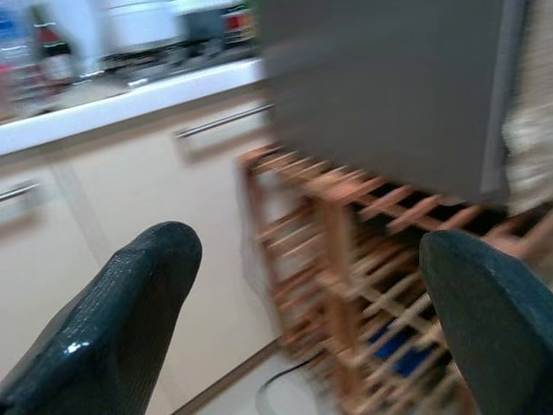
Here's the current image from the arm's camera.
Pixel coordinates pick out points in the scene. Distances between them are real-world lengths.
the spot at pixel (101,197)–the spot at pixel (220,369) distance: 20.3 in
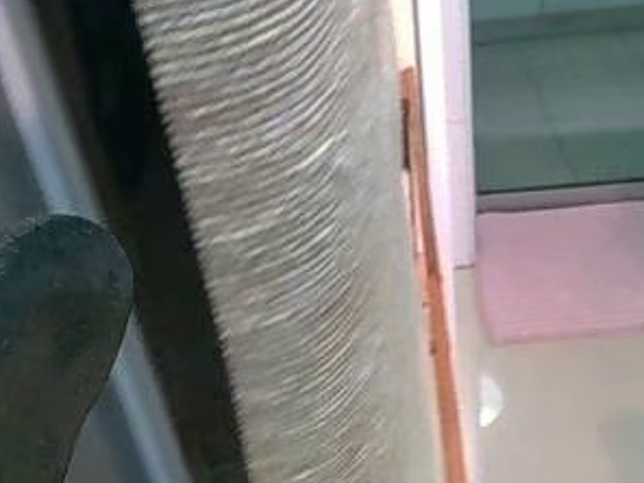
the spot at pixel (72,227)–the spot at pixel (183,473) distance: 2.8 in
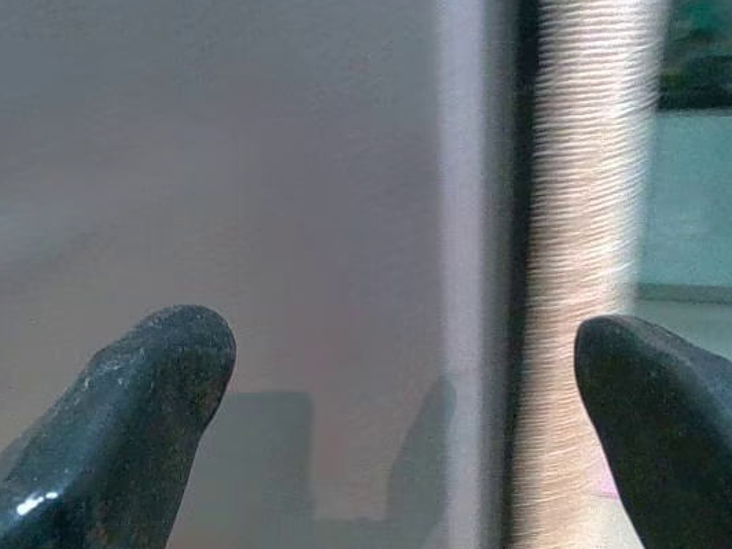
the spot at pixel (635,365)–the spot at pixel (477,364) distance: 3.3 in
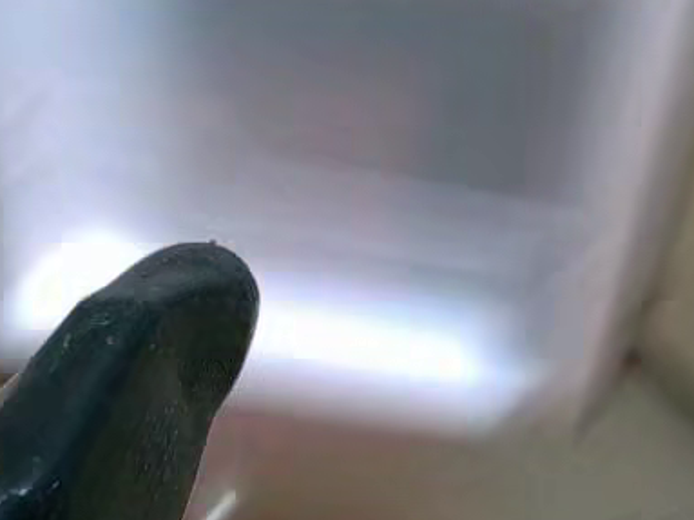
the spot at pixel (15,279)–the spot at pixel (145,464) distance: 15.7 in
